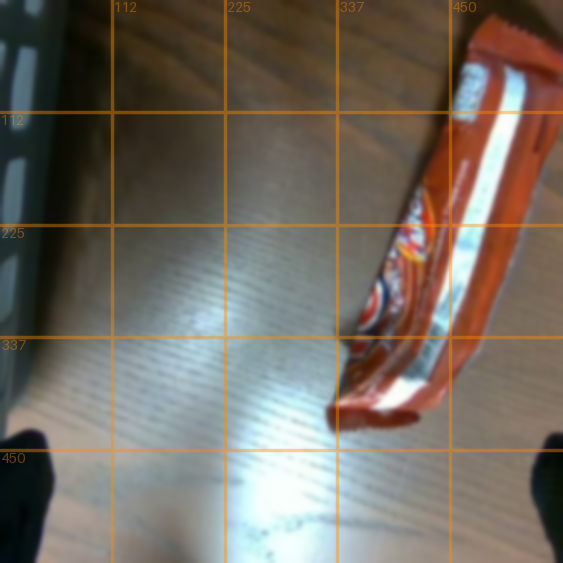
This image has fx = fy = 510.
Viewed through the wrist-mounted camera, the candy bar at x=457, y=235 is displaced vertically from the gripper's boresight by 0.3 centimeters up.
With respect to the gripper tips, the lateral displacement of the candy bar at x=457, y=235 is 6.5 centimeters to the right.
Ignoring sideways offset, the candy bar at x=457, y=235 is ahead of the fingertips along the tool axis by 11.0 centimeters.
